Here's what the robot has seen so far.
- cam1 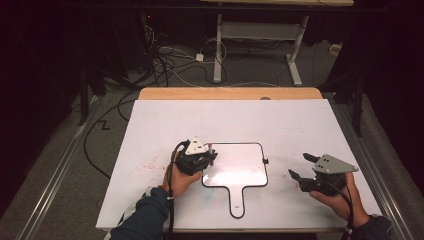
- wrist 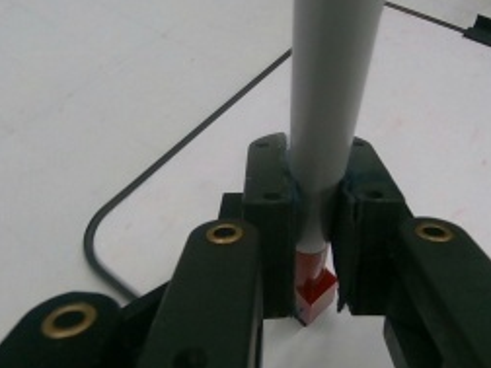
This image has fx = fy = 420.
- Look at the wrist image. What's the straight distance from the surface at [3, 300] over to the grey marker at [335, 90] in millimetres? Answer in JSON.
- {"value_mm": 131}
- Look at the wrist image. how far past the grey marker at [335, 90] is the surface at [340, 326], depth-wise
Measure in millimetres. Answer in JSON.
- {"value_mm": 56}
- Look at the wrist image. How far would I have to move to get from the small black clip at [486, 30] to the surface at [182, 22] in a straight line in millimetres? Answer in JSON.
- {"value_mm": 163}
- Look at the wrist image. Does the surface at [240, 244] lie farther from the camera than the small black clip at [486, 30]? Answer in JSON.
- {"value": false}
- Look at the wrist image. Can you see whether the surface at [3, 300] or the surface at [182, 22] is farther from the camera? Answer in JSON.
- {"value": "surface at [182, 22]"}
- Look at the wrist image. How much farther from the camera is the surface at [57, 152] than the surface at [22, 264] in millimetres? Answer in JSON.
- {"value_mm": 32}
